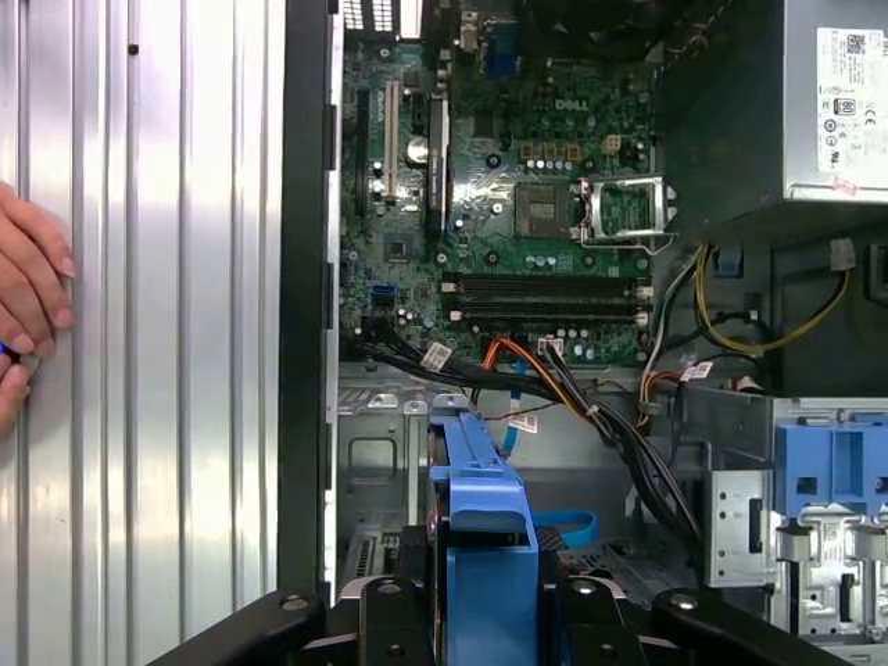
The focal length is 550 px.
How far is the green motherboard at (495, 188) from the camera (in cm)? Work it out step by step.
Real size: about 21.1 cm
Edges: (487, 343), (502, 72)
Apparent size = sqrt((502 - 487)^2 + (343 - 72)^2) = 271 px
Depth = focal length * real size / apparent size = 550 * 21.1 / 271 = 42.8 cm
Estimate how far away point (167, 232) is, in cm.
42.4
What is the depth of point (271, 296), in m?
0.43
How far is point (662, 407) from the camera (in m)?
0.40
